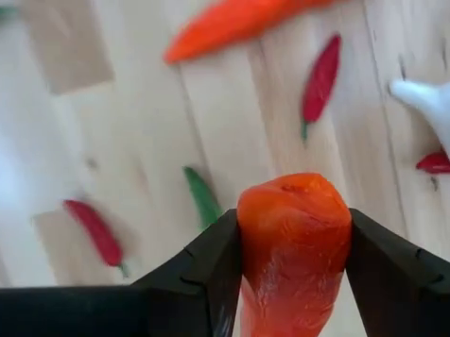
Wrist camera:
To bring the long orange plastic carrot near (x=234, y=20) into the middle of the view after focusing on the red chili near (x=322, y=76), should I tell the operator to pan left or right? left
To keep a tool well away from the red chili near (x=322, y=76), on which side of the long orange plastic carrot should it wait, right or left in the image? left
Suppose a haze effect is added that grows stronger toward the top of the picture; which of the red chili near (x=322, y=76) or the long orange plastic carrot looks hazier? the long orange plastic carrot
